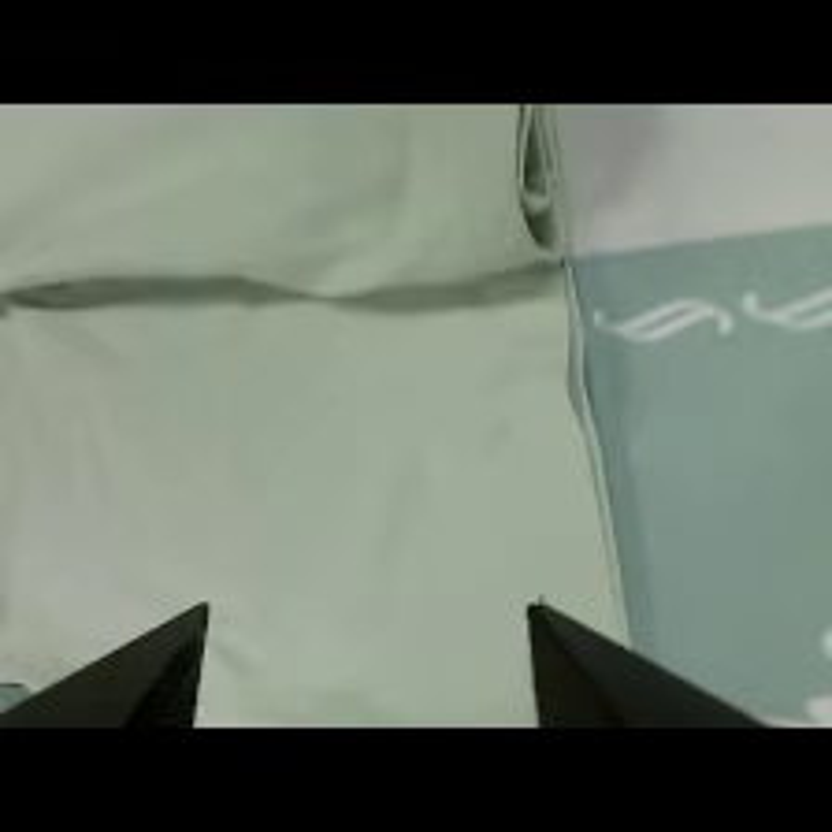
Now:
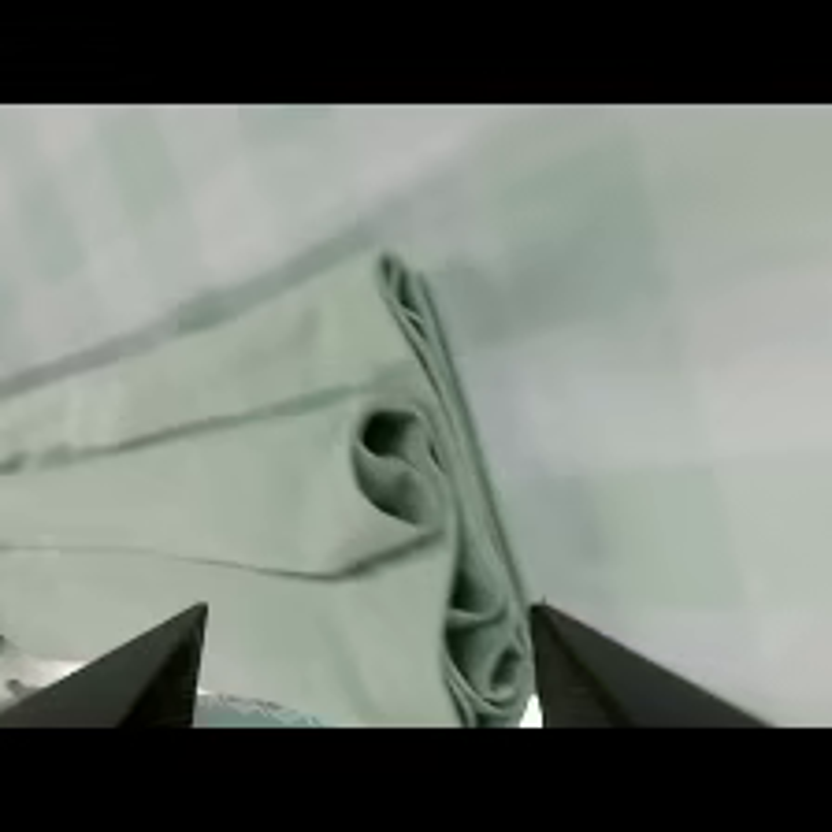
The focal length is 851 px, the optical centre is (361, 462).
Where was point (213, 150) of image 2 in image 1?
out of view
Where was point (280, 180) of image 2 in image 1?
out of view
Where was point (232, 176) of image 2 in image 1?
out of view
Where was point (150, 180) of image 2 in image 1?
out of view
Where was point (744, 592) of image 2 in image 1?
out of view
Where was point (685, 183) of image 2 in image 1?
out of view
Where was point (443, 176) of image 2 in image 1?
out of view
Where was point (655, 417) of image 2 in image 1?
out of view
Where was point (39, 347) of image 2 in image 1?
out of view
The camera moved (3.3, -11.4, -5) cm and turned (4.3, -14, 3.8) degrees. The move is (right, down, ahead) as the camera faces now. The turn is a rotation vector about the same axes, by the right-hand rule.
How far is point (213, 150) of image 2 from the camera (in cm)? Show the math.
Match in image 1: out of view, so can't triangulate
Depth by eye ≈ 26.9 cm
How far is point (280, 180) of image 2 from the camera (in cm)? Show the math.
Match in image 1: out of view, so can't triangulate
Depth by eye ≈ 25.6 cm
